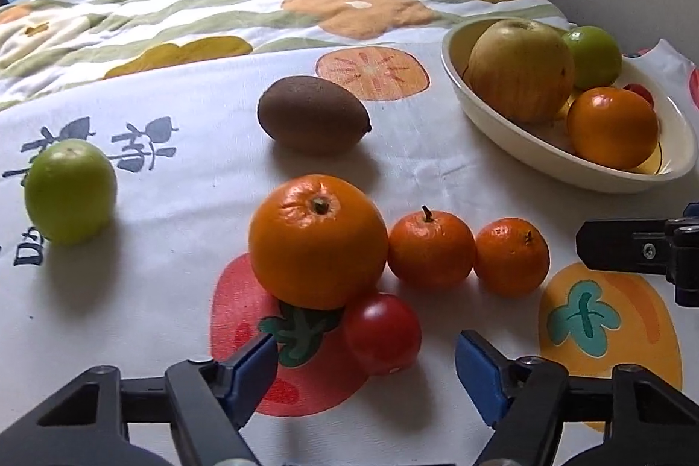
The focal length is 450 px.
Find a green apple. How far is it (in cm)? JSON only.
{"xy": [69, 184], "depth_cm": 17.8}
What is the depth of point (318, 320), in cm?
19.0
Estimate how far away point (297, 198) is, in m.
0.17
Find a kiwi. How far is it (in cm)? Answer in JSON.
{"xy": [307, 114], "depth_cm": 23.4}
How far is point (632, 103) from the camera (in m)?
0.23
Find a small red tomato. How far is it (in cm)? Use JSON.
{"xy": [380, 328], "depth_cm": 16.5}
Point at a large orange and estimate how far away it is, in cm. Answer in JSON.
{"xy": [316, 233], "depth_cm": 16.7}
